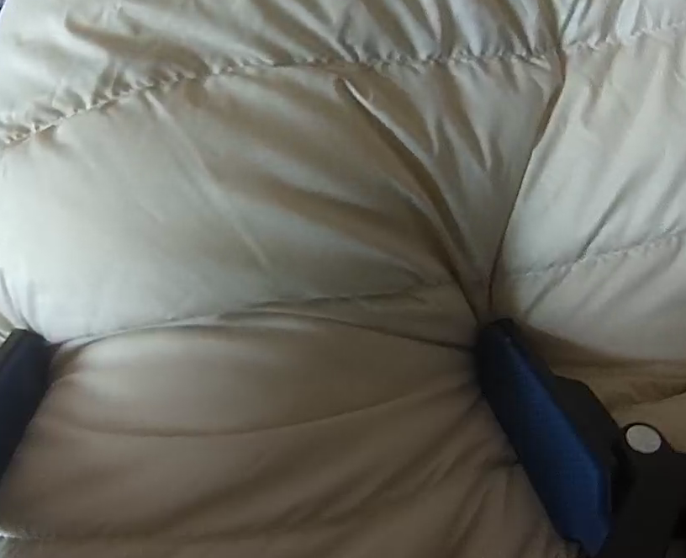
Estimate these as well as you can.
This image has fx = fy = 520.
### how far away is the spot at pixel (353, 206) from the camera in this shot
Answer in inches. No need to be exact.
I'd estimate 3 in.

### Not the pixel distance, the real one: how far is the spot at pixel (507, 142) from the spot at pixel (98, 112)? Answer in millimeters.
Roughly 75 mm.

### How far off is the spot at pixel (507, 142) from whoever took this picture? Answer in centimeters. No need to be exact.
Roughly 9 cm.

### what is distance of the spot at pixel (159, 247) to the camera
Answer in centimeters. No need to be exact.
Roughly 8 cm from the viewpoint.

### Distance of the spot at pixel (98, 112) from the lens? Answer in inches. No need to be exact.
Maybe 3 in.

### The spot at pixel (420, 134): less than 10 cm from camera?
Yes

